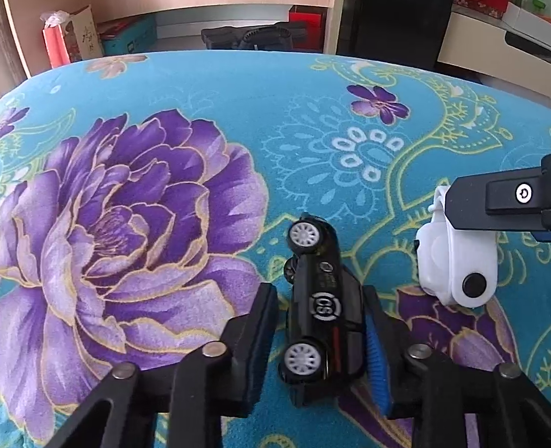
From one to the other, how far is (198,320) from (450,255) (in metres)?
0.103

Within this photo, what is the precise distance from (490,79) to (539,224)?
1458 mm

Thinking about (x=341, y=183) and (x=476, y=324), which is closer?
(x=476, y=324)

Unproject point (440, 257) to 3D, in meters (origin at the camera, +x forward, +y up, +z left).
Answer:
(0.115, -0.015, -0.069)

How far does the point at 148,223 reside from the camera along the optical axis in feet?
0.488

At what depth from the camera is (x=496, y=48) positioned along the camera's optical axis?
817 millimetres

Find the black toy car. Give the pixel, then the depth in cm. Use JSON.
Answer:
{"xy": [321, 310], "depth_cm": 10.1}

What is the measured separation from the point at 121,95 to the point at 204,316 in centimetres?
20.3

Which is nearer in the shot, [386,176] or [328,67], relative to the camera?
[386,176]

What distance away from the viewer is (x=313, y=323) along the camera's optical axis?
97 mm

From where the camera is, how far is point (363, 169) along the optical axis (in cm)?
16.3

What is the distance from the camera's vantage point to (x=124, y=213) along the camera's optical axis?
0.152m

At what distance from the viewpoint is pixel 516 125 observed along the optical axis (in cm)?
19.2

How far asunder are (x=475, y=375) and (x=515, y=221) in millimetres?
48

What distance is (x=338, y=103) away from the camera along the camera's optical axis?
0.196 metres

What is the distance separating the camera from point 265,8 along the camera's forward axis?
115.3 centimetres

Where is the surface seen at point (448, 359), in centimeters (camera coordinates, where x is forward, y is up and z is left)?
(6.8, -3.8, -4.6)

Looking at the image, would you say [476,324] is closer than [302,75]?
Yes
